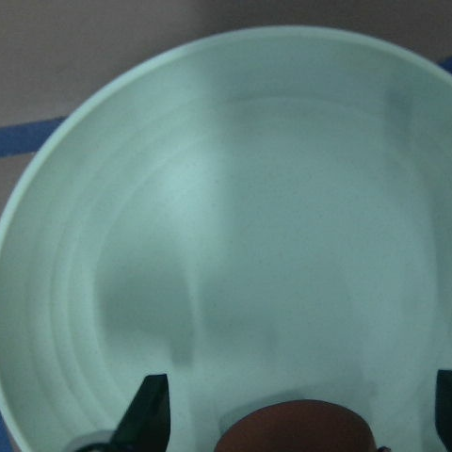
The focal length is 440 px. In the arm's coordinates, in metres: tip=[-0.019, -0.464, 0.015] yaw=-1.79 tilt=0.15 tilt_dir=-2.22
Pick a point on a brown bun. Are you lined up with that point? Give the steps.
Brown bun: pixel (295, 430)
Spot straight below the gripper: (289, 359)
Error right in the picture ≈ -0.001 m
Error up in the picture ≈ -0.022 m
Picture right, in the arm's axes = (cos(yaw), sin(yaw)) = (cos(-1.79), sin(-1.79)) = (-0.217, -0.976)
Picture up, in the arm's axes = (-sin(yaw), cos(yaw)) = (0.976, -0.217)
Move = error right × picture right + error up × picture up = -0.001 × (-0.217, -0.976) + (-0.022) × (0.976, -0.217) = (-0.021, 0.006) m
Goal = tip + move = (-0.019, -0.464) + (-0.021, 0.006) = (-0.040, -0.458) m
Length of the move = √((-0.021)² + 0.006²) = 0.022 m
Lined up (within 0.02 m)? 0.022 ≥ 0.02, so no
